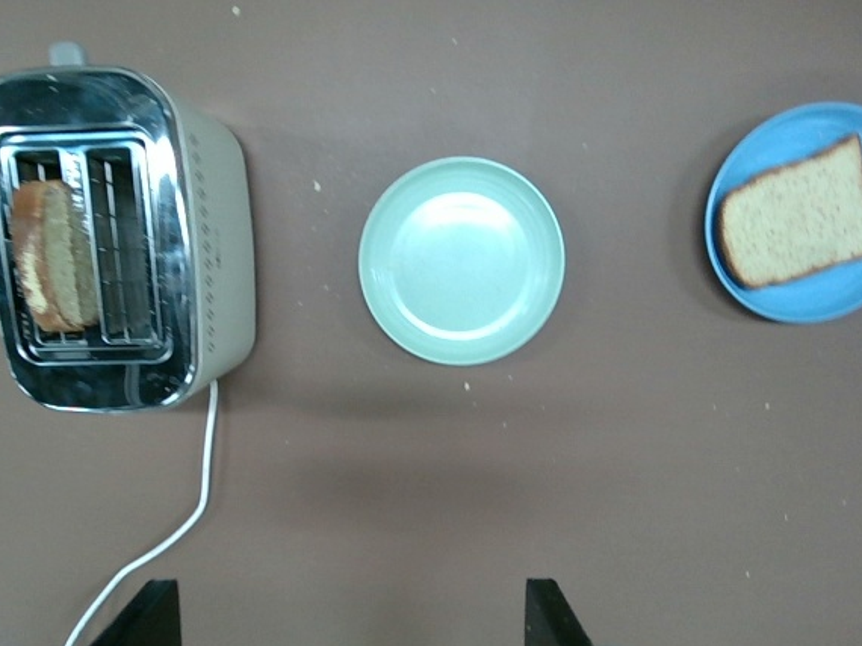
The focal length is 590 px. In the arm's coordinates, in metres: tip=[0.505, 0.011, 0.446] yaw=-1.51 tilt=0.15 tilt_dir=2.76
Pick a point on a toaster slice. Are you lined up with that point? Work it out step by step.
Toaster slice: pixel (47, 257)
Spot straight below the gripper: (409, 334)
Error right in the image: about -0.233 m
Error up in the image: about 0.088 m
Image right, in the arm's axes = (cos(yaw), sin(yaw)) = (cos(-1.51), sin(-1.51)) = (0.061, -0.998)
Image up, in the arm's axes = (-sin(yaw), cos(yaw)) = (0.998, 0.061)
Move = error right * image right + error up * image up = -0.233 * (0.061, -0.998) + 0.088 * (0.998, 0.061) = (0.074, 0.238) m
New position = tip + move = (0.505, 0.011) + (0.074, 0.238) = (0.579, 0.249) m
Distance to move = sqrt(0.074^2 + 0.238^2) = 0.249 m
Lined up (within 0.02 m)? 0.249 >= 0.02, so no
